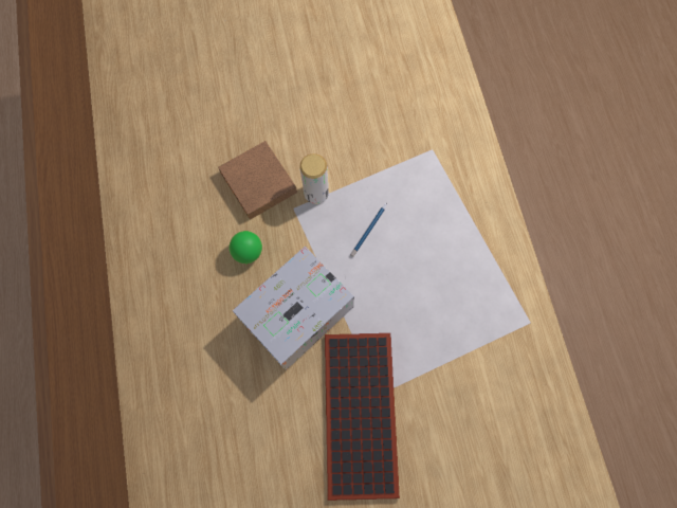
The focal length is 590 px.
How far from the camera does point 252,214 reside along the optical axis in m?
1.218

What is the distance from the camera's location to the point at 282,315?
107.8cm

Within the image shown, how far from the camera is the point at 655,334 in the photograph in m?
1.906

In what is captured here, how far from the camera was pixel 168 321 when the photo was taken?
1.171 m

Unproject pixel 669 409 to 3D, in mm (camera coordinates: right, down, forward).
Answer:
(1036, 486, 1834)

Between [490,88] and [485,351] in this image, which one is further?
[490,88]

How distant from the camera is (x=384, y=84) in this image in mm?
1336

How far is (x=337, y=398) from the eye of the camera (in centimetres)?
110.8

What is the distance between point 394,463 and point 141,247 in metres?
0.665

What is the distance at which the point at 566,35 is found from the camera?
2267 mm

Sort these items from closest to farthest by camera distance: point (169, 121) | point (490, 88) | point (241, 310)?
point (241, 310)
point (169, 121)
point (490, 88)

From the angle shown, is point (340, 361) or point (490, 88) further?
point (490, 88)

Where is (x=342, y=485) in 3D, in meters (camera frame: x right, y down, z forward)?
(0.007, 0.419, 1.061)

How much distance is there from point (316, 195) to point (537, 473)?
677mm

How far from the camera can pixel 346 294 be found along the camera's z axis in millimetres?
1089

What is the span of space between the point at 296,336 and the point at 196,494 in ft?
1.131

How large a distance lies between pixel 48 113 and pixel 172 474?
0.698 m

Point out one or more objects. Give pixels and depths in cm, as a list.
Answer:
- box (257, 180): 122.9 cm
- ball (245, 247): 115.0 cm
- pen (368, 231): 121.6 cm
